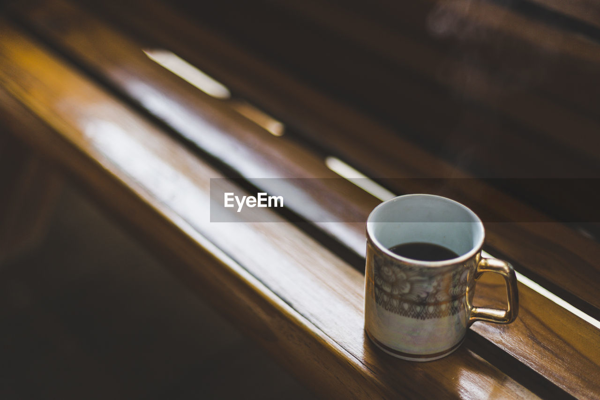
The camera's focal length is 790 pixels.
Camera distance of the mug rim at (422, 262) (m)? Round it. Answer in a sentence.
From the lens, the mug rim at (422, 262) is about 0.49 m away.

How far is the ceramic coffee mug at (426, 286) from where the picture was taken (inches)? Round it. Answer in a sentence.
The distance from the camera to the ceramic coffee mug at (426, 286) is 19 in.

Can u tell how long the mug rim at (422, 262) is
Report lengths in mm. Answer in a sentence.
At its longest, the mug rim at (422, 262) measures roughly 74 mm.

